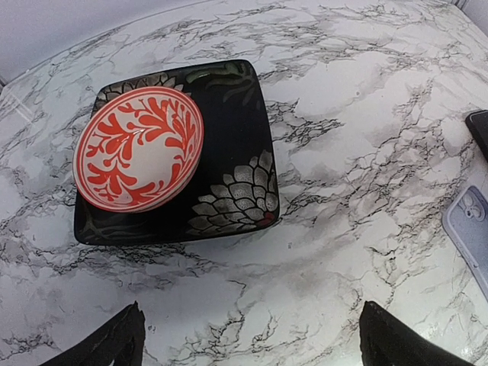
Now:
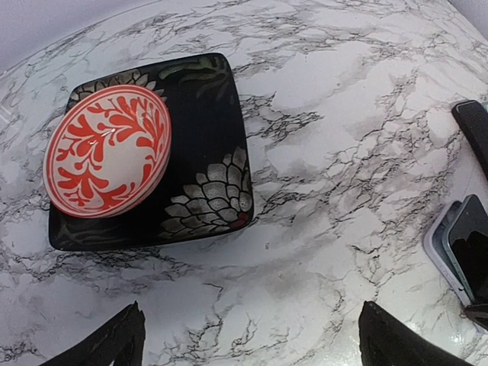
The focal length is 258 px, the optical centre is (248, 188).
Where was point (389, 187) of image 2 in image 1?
[405, 193]
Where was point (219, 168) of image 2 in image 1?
[246, 169]
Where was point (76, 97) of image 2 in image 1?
[103, 97]
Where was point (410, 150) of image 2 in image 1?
[425, 158]
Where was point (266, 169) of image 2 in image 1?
[290, 172]
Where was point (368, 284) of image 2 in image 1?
[384, 284]
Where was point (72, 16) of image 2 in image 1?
[97, 18]
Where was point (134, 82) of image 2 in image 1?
[162, 85]
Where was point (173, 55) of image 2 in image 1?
[198, 60]
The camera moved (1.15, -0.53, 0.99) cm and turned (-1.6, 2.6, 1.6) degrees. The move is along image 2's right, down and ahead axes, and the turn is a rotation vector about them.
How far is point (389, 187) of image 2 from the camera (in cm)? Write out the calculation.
Same point in image 1: (405, 193)
Lens distortion: too large to triangulate
Depth ~ 22.8 cm
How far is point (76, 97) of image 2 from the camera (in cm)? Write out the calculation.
Same point in image 1: (103, 97)
Lens distortion: too large to triangulate
Depth ~ 23.8 cm
